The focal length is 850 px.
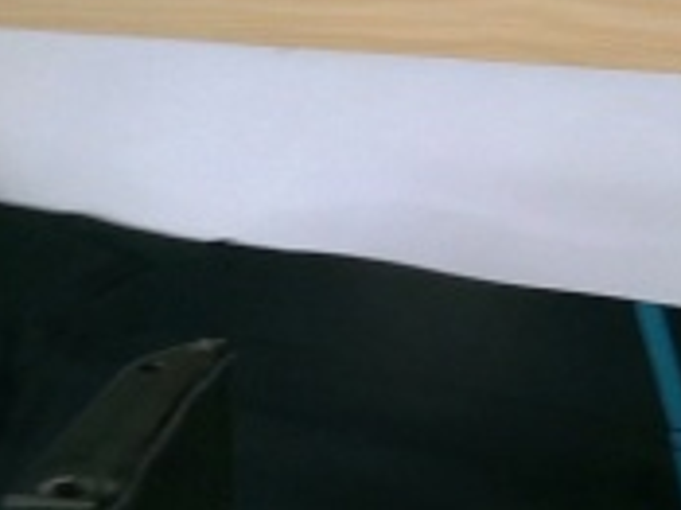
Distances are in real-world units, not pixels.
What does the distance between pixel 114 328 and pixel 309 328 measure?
0.060 metres

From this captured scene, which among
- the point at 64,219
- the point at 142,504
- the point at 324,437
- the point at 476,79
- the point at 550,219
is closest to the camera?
the point at 142,504

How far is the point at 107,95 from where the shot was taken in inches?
12.56

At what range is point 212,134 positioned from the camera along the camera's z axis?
0.279 m

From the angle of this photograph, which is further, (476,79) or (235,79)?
(235,79)

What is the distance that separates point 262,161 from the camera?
26.0cm

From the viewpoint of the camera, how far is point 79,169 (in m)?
0.299

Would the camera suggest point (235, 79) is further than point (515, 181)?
Yes

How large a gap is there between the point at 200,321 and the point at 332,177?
0.059 meters

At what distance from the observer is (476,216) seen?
21.2 cm

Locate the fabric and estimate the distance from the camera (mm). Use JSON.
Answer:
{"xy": [363, 434], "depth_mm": 176}

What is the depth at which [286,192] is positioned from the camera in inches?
9.76

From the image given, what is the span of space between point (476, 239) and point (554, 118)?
0.040m

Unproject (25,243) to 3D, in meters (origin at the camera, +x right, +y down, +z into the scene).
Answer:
(-0.096, -0.003, 0.270)

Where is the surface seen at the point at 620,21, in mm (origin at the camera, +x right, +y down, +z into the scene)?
(87, -71, 261)

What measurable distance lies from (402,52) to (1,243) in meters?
0.145

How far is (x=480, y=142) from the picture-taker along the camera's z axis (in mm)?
226

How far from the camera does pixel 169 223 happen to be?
10.33 inches
